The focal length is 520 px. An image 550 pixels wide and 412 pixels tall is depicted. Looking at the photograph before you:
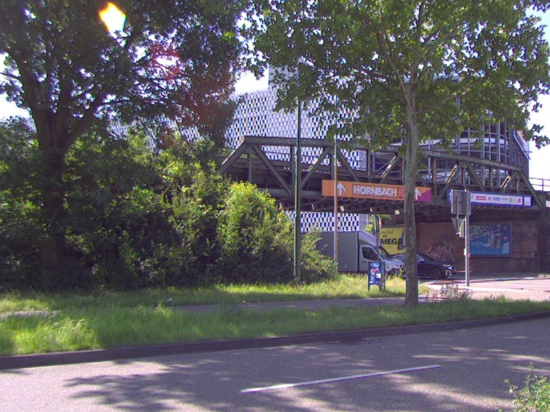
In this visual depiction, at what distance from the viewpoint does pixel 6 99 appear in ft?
65.2

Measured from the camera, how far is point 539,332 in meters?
9.73

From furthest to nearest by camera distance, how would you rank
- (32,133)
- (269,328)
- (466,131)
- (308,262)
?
(308,262) > (32,133) > (466,131) > (269,328)

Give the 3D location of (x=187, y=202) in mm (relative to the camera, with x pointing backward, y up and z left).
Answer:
(-23018, 125, 3698)

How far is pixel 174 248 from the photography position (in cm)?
2106

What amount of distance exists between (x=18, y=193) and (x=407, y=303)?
43.9 ft

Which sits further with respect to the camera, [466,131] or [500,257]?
[500,257]

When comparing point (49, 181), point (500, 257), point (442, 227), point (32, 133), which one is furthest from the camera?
point (442, 227)

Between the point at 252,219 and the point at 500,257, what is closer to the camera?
the point at 252,219

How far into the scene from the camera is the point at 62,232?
2015 cm

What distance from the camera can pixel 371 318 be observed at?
35.9 feet

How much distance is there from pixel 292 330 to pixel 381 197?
89.4ft

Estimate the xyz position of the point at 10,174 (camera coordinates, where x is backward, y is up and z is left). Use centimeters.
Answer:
(-1684, 89, 800)

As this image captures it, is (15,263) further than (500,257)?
No

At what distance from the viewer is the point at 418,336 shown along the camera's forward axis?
386 inches

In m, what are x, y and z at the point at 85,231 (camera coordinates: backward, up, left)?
(-23.01, -1.09, 7.99)

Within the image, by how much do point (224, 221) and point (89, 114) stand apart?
22.1 ft

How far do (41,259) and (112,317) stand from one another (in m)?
10.0

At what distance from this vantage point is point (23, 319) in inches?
416

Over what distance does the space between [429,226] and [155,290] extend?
33963 mm

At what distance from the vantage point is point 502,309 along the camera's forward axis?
41.0 ft

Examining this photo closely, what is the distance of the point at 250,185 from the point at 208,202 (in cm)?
867

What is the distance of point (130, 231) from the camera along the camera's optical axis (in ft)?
73.4
